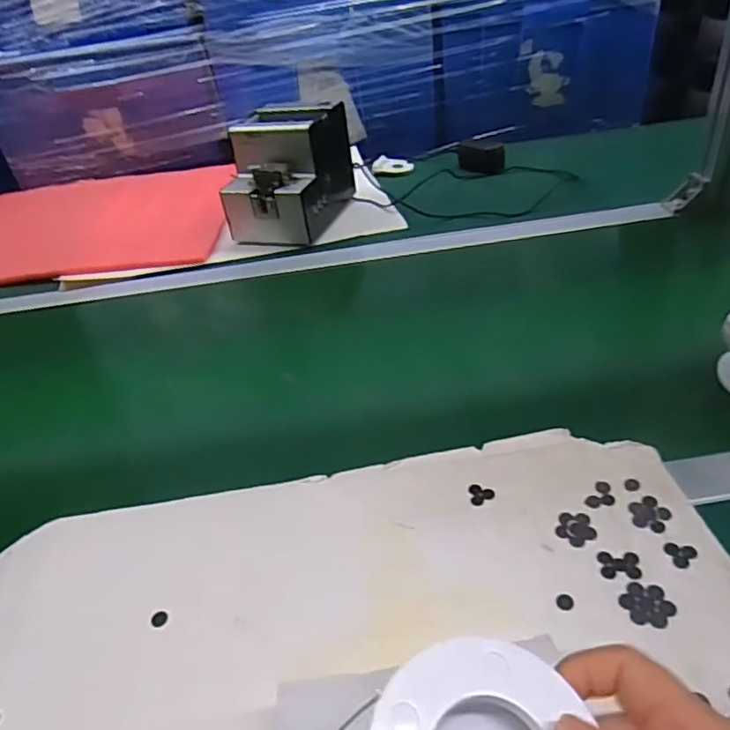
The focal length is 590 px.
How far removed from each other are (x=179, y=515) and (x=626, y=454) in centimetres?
33.8

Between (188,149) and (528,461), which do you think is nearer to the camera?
(528,461)

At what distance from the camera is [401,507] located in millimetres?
436

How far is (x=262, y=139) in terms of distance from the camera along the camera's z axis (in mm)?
791

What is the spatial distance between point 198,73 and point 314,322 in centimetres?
55.4

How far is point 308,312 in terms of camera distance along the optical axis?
136.5 centimetres

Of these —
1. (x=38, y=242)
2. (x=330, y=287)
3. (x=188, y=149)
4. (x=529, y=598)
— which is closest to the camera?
(x=529, y=598)

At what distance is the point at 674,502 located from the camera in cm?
41.2

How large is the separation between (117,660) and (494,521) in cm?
26.0

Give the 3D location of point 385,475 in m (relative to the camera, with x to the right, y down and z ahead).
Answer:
(0.016, 0.085, 0.457)

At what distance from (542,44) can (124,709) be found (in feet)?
3.94

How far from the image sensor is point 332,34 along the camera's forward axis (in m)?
1.06

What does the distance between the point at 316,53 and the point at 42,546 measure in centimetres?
96.0

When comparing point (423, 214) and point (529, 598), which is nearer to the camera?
point (529, 598)

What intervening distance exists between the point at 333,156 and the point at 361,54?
341 millimetres

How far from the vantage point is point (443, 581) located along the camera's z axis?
1.290 feet

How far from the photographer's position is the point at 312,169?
0.81 m

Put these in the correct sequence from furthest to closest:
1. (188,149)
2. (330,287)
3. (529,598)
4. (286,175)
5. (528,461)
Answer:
(330,287) → (188,149) → (286,175) → (528,461) → (529,598)

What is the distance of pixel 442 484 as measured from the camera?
44.6 cm

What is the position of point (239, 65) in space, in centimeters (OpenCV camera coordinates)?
(-22.7, -54.1, 107.2)

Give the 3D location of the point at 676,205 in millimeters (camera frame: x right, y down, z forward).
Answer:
(415, -212, 789)

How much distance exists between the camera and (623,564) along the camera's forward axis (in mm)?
382

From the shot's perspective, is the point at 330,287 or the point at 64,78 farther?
the point at 330,287
